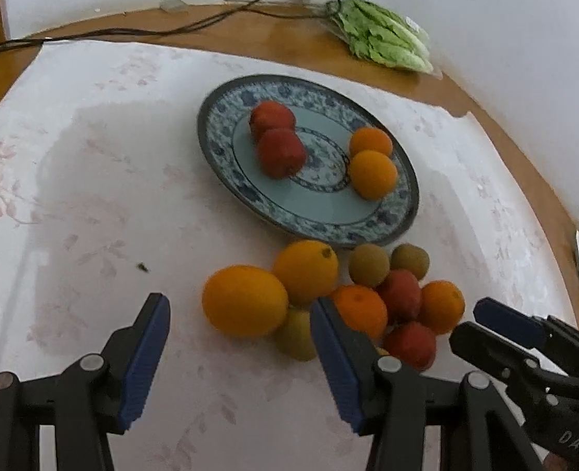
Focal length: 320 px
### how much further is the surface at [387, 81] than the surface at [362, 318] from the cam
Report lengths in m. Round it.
Around 0.26 m

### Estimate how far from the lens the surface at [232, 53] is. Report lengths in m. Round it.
Around 0.31 m

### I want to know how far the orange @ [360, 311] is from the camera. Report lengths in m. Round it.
Around 0.15 m

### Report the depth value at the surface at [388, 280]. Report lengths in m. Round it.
Around 0.17 m

